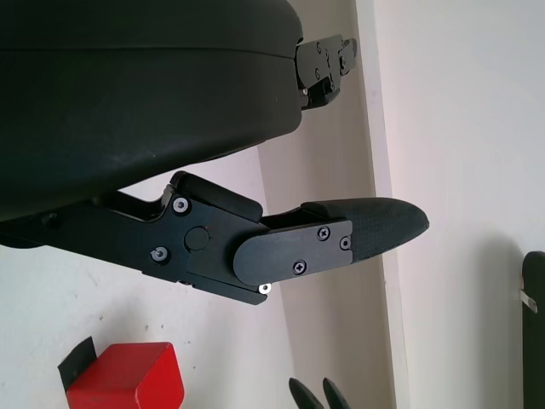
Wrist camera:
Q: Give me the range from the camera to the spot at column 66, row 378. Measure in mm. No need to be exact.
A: 169
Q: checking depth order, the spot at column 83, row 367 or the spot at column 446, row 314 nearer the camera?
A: spot at column 83, row 367
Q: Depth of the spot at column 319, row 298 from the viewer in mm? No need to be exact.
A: 588
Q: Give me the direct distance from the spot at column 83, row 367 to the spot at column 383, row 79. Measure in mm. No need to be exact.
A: 472
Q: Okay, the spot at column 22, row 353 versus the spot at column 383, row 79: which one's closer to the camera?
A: spot at column 22, row 353
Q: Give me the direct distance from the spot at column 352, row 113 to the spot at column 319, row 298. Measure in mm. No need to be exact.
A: 317
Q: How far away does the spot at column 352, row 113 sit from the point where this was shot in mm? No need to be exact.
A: 495
